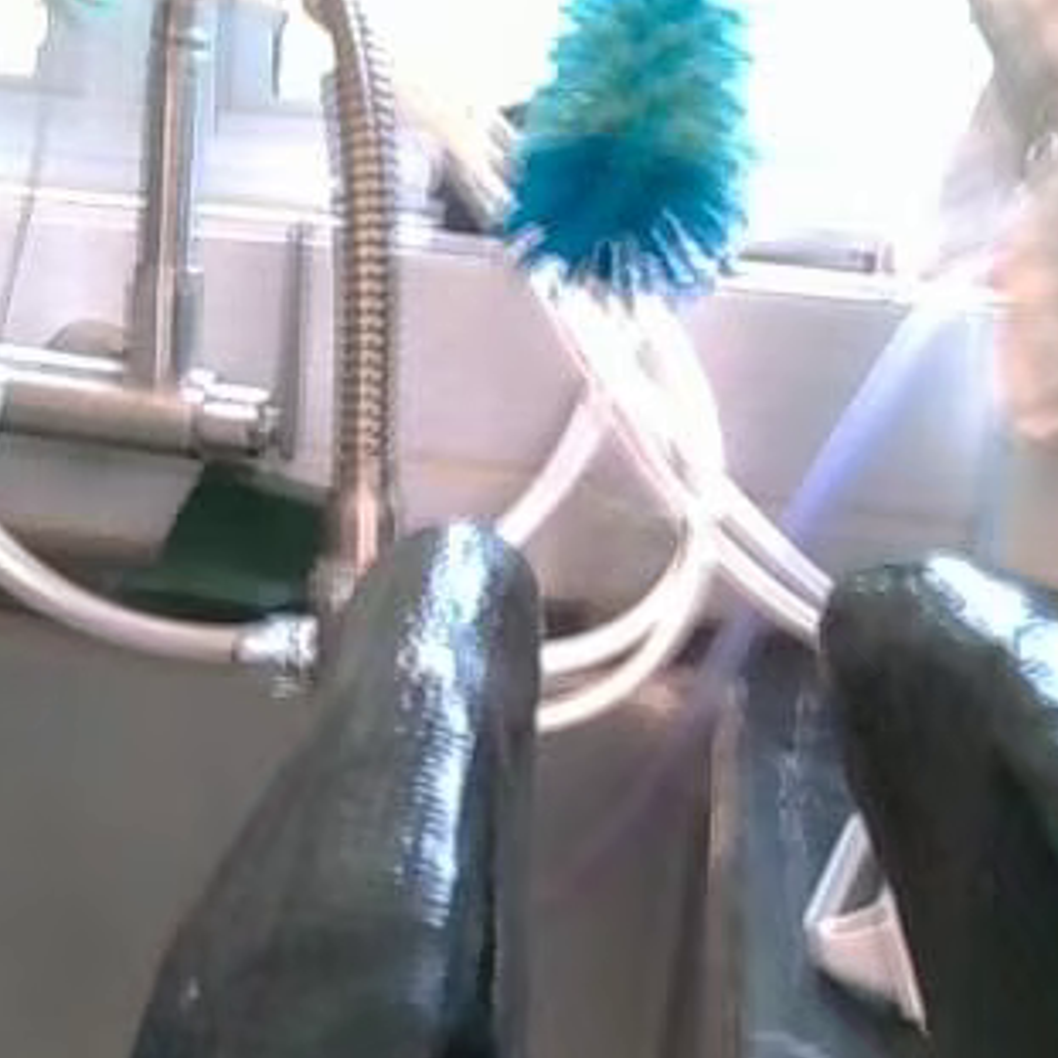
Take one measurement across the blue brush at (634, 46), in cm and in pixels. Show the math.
True size ~ 4.4 cm
Opposite edges: (561, 38), (743, 59)
Apparent size = sqrt((743 - 561)**2 + (59 - 38)**2) = 183 px
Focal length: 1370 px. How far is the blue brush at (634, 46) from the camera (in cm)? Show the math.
Distance = focal length * true size / apparent size = 1370 * 4.4 / 183 = 32.9 cm
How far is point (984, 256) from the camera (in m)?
0.430
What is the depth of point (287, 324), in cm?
46.9
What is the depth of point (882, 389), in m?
0.445
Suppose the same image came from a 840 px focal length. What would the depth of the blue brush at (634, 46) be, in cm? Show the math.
Distance = focal length * true size / apparent size = 840 * 4.4 / 183 = 20.2 cm
